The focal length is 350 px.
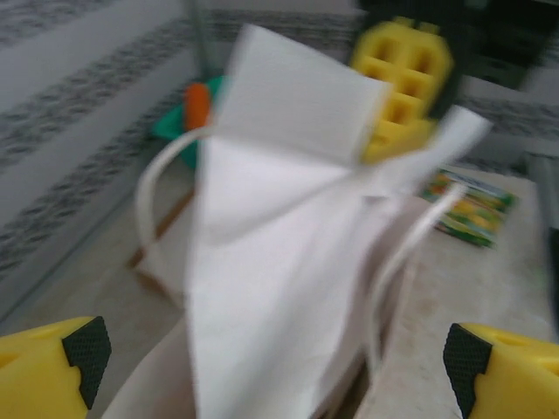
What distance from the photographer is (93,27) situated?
1.843 feet

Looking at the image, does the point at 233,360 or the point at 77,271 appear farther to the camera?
the point at 77,271

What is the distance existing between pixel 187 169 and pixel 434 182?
492 millimetres

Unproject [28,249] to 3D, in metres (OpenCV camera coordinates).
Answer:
(-0.393, 0.059, 0.544)

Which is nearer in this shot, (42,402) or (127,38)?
(42,402)

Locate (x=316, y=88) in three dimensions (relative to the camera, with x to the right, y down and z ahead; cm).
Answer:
(1.9, -5.4, 14.9)

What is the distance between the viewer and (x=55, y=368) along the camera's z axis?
74 mm

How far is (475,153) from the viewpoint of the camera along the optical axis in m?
0.730

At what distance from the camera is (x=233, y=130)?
149mm

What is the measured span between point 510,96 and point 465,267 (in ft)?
1.163

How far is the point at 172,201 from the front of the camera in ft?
2.192

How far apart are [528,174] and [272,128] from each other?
706 mm

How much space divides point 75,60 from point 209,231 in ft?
1.835

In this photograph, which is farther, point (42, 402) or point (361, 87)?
point (361, 87)

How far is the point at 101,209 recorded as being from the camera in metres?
0.664

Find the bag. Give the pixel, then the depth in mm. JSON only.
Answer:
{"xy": [279, 288], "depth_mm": 156}

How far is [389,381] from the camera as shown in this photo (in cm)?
41.1

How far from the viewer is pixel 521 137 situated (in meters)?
0.672
